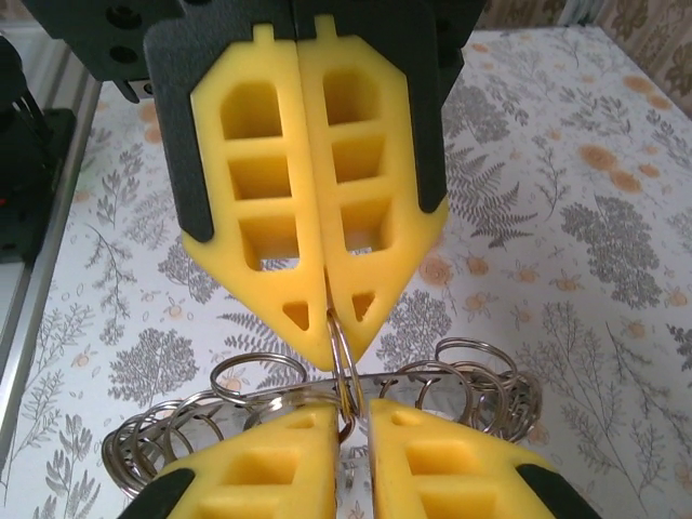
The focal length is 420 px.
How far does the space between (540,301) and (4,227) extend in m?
0.47

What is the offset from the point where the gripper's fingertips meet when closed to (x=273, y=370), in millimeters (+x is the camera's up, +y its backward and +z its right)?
(-47, -219, -58)

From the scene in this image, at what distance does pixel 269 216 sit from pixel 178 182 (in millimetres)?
17

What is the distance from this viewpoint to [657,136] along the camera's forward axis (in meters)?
0.49

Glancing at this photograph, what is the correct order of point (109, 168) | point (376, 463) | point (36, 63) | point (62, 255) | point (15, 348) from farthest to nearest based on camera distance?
point (36, 63) > point (109, 168) > point (62, 255) > point (15, 348) > point (376, 463)

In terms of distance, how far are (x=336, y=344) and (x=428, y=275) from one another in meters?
0.29

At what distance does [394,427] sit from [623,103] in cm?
61.2

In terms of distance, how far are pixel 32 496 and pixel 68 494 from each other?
2.1cm

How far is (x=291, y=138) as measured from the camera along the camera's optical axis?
0.08 meters

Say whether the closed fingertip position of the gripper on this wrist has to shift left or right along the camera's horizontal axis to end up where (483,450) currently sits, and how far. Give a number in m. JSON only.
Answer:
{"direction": "right", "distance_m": 0.021}

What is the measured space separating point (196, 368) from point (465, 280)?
0.753 feet

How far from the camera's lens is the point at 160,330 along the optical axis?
326mm

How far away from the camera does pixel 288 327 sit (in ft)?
0.27

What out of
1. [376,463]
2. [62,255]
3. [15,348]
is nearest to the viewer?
[376,463]

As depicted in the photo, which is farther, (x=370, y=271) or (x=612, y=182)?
(x=612, y=182)

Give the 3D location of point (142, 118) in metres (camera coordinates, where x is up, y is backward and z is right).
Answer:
(0.157, -0.468, -0.231)

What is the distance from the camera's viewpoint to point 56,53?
0.53m

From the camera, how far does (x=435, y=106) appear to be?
0.08m

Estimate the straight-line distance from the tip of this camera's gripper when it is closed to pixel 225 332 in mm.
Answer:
255

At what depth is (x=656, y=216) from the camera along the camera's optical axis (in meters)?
0.42

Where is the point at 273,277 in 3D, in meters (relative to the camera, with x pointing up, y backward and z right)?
(-0.003, -0.079, -0.014)

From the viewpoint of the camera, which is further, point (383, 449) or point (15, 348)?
point (15, 348)

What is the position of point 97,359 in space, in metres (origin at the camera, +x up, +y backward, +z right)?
(-0.074, -0.311, -0.187)

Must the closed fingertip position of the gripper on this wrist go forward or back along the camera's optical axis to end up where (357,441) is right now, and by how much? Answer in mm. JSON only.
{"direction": "forward", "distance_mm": 194}

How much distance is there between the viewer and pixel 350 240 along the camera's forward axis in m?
0.09

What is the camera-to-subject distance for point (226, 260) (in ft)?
0.26

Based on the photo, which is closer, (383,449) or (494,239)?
(383,449)
